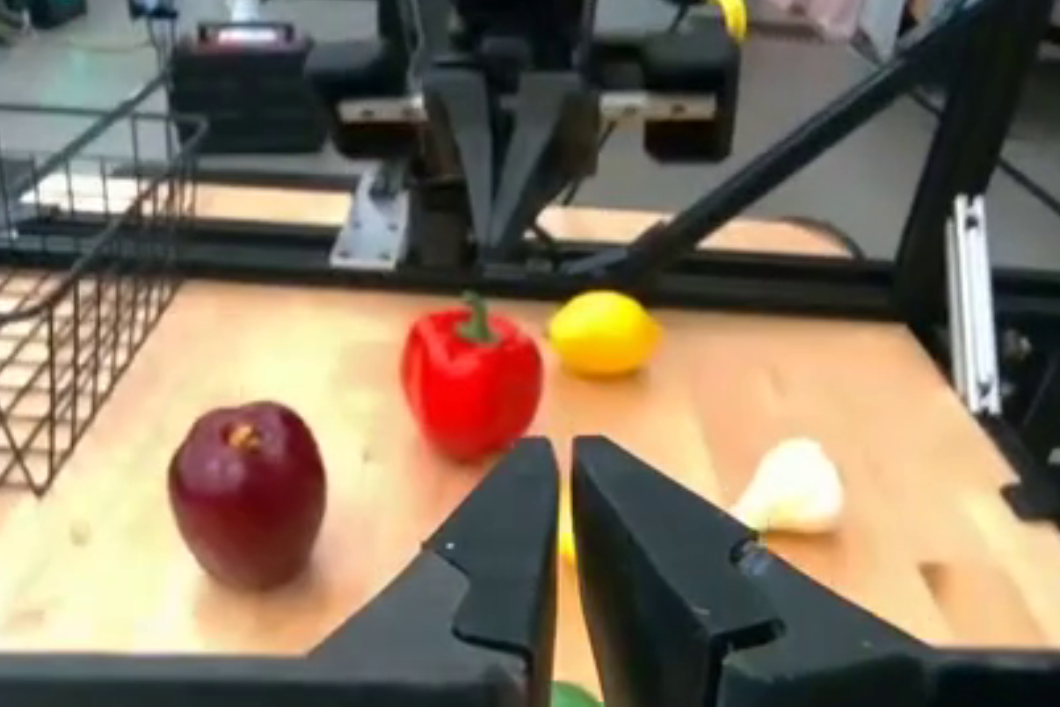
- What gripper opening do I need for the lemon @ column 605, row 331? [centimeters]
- 7.2cm
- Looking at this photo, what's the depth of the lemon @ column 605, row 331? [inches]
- 21.6in
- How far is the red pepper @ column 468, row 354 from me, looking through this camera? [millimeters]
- 452mm
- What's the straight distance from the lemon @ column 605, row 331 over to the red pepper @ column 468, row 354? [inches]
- 5.2in
